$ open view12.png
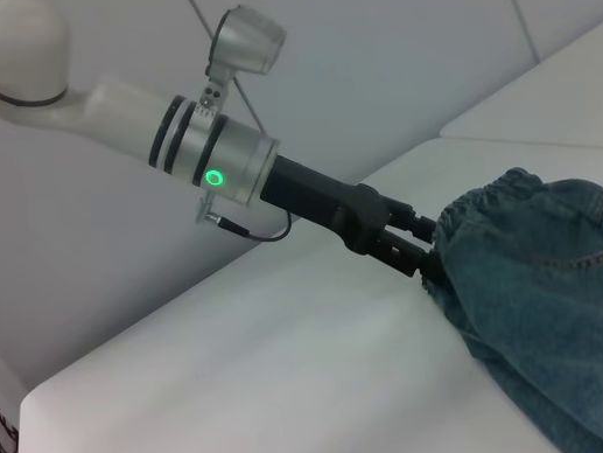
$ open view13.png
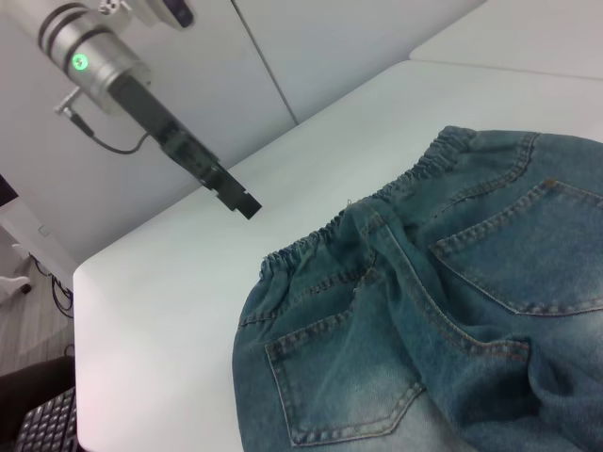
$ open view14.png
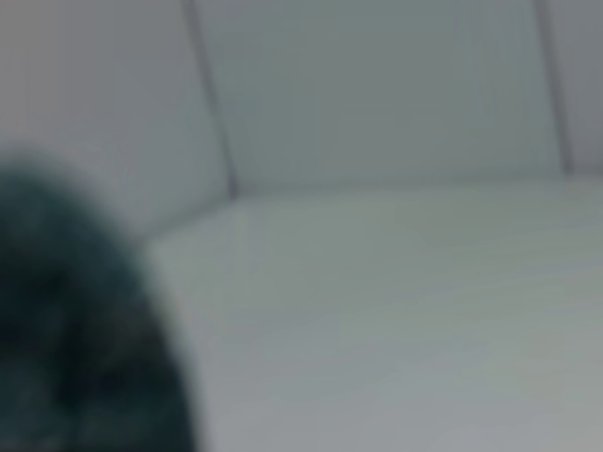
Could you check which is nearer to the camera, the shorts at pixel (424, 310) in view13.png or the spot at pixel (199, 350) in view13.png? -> the shorts at pixel (424, 310) in view13.png
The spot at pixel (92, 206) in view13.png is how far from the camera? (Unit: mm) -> 821 millimetres
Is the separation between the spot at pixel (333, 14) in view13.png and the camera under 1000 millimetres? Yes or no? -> yes
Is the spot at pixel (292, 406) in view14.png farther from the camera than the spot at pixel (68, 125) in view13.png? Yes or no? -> no
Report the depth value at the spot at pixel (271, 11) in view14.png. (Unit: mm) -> 1001 millimetres
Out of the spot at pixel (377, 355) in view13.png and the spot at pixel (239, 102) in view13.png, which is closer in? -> the spot at pixel (377, 355) in view13.png
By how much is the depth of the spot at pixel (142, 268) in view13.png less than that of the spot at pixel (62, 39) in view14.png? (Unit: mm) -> 253 millimetres
